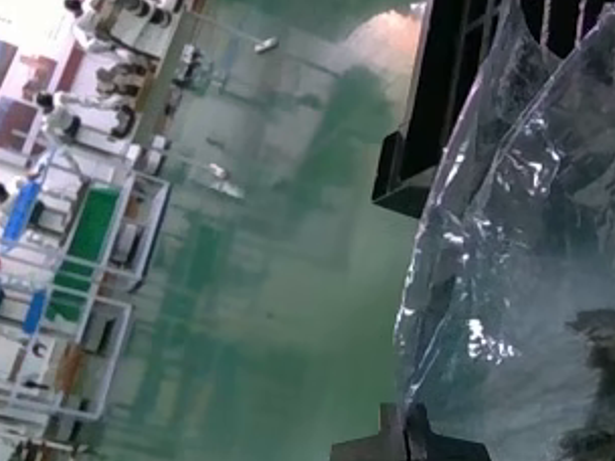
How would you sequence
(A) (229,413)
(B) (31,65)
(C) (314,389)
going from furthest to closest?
(B) (31,65), (A) (229,413), (C) (314,389)

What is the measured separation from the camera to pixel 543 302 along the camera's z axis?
19.3cm

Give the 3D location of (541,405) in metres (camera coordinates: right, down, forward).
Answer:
(0.056, 0.042, 0.191)

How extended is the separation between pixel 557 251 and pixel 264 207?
4131mm

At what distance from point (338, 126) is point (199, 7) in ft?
16.100

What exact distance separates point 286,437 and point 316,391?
25.3 centimetres

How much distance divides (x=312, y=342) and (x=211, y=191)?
98.59 inches

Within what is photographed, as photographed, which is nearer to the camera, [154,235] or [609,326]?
[609,326]

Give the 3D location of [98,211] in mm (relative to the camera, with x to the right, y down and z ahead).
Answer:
(-1607, -162, 6314)

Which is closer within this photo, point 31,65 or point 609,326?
point 609,326

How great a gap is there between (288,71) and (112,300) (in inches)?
104.93

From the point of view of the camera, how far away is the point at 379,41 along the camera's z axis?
352.8 cm

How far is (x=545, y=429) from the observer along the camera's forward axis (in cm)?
19.1

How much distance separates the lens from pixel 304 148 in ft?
13.086

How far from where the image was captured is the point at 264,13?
5.812m

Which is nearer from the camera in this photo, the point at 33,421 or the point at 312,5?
the point at 312,5

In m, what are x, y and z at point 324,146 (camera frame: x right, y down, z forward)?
(0.086, -0.400, 3.754)

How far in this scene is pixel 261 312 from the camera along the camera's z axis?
382.1 centimetres

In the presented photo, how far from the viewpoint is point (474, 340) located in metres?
0.191

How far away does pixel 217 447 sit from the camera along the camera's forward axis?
3792mm

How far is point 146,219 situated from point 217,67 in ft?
4.541

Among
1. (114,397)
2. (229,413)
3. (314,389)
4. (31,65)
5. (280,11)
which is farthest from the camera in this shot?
(31,65)

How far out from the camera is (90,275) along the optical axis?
20.876 ft
